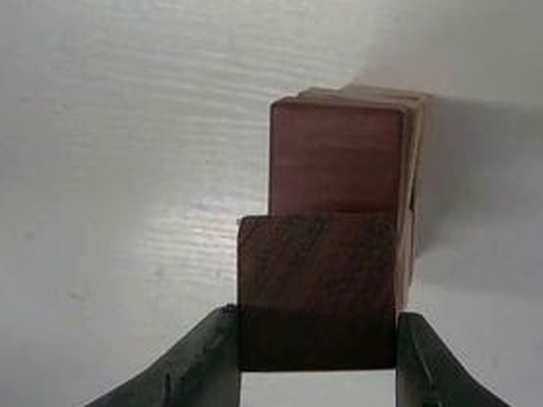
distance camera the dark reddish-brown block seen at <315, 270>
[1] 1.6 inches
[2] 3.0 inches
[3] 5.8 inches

[3]

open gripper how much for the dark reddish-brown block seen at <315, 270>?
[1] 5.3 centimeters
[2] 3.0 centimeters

[2]

